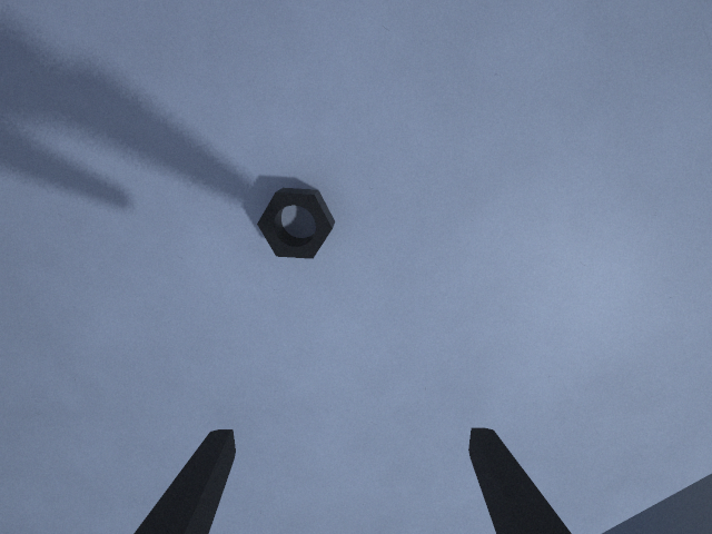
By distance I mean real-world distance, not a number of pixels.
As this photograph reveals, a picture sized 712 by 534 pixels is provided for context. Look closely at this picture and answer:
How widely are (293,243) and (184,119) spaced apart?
8.0cm

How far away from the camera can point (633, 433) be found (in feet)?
0.781

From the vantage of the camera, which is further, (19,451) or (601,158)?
(19,451)

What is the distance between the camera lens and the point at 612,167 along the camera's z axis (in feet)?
0.610

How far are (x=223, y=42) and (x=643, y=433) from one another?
32.7cm

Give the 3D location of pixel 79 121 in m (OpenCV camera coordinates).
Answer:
(-0.137, -0.072, 0.186)

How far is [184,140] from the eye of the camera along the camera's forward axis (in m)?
0.187

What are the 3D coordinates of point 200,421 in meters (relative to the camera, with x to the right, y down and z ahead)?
(-0.101, 0.100, 0.244)

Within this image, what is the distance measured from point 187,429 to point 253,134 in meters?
0.194

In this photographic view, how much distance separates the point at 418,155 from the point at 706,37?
13.5cm

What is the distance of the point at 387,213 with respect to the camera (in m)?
0.196

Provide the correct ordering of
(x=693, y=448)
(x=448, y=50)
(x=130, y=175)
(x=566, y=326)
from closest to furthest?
(x=448, y=50), (x=130, y=175), (x=566, y=326), (x=693, y=448)

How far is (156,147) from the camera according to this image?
18.9 cm

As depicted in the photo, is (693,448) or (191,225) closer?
(191,225)

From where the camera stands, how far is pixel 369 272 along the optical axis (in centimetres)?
20.7

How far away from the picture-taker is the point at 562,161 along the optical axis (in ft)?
0.609

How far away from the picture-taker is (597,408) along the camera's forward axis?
233 mm

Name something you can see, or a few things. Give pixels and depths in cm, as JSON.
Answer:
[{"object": "nut", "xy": [286, 239], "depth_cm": 19.2}]
